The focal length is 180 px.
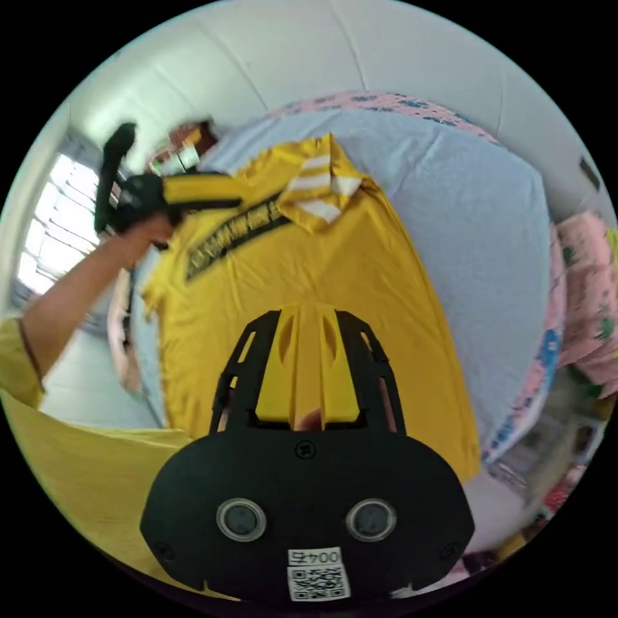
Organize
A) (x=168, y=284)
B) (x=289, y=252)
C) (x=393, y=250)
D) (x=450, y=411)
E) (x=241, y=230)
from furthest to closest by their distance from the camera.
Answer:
(x=168, y=284), (x=241, y=230), (x=289, y=252), (x=393, y=250), (x=450, y=411)

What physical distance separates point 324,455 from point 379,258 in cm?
23.1

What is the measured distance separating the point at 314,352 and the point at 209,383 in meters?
0.221

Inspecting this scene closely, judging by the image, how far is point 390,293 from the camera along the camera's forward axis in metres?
0.210

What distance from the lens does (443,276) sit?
0.631ft

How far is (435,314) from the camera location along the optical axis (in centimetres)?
18.6

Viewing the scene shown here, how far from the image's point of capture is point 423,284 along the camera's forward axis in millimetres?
197

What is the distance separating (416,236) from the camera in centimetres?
21.4

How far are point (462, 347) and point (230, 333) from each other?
0.345m

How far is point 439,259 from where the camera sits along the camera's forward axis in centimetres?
19.8

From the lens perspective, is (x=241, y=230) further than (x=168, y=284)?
No

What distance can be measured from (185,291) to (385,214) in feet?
1.472

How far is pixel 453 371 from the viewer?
164 mm

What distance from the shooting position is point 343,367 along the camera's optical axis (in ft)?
0.250

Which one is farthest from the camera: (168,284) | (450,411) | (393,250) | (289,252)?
(168,284)

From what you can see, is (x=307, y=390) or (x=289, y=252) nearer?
(x=307, y=390)

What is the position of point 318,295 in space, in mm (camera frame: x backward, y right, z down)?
(-245, 11, -24)

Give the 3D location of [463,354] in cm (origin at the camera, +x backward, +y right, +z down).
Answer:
(-16.5, 18.3, 5.0)

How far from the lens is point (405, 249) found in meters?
0.211

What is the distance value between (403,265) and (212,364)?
350 mm

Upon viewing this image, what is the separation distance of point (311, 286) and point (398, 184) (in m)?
0.234

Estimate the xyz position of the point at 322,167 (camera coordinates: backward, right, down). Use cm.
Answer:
(-27.7, 2.3, -27.5)
